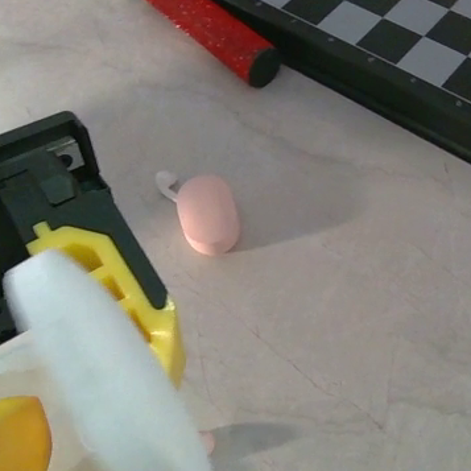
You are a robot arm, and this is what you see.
Operator: Where does the chessboard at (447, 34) sit laterally compared with the fingertips?
Robot: right by 0.120 m
Operator: If the end effector travels 0.2 m straight along where it's pointed, does it stop short of the chessboard? (yes/no)
Robot: yes
Operator: Sideways move to line up with the pale pink case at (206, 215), please.
Robot: left by 0.065 m
Operator: Would the gripper still be short of the pale pink case after advancing 0.4 m in the direction it points? (yes/no)
Robot: no
